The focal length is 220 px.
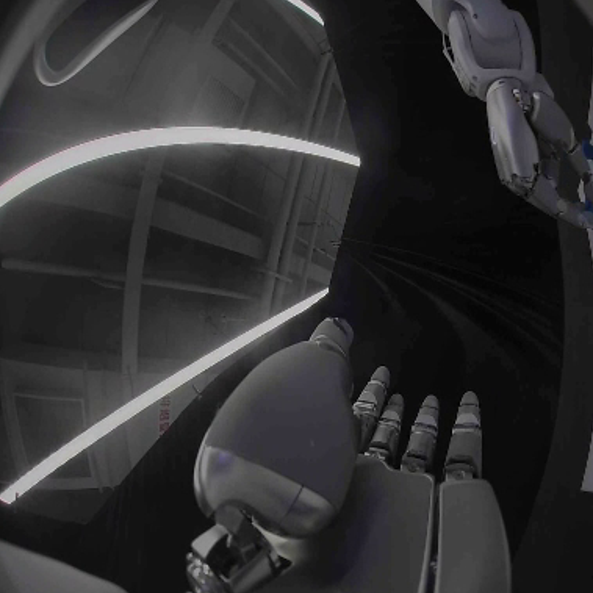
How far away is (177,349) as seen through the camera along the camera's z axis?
2274mm

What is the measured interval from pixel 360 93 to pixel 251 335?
5.319ft

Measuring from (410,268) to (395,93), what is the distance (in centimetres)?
82.7

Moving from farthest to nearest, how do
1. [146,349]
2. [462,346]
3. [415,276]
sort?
[146,349]
[415,276]
[462,346]

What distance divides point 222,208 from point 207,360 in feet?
4.857

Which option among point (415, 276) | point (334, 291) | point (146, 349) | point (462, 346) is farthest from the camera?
point (146, 349)

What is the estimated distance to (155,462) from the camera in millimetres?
668

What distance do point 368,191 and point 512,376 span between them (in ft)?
4.130

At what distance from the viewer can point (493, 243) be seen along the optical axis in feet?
2.404

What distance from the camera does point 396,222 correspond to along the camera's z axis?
47.62 inches

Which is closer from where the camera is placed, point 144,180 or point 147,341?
point 144,180

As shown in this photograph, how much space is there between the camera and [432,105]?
0.834 metres

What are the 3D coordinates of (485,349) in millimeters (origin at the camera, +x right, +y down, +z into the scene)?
(714, 145, 601)

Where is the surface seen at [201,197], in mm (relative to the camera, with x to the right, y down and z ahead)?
(-1037, -861, 2159)

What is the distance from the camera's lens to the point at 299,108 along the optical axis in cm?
260.5

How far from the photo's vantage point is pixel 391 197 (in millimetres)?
1249

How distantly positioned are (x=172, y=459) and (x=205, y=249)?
76.09 inches

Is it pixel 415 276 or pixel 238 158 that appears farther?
pixel 238 158

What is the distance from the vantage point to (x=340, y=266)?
1.444 metres

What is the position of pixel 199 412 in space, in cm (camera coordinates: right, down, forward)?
(-42.8, 38.5, 82.7)

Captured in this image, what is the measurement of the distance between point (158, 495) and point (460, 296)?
4.606ft

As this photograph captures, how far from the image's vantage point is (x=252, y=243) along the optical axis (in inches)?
97.10

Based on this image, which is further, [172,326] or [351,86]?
[172,326]
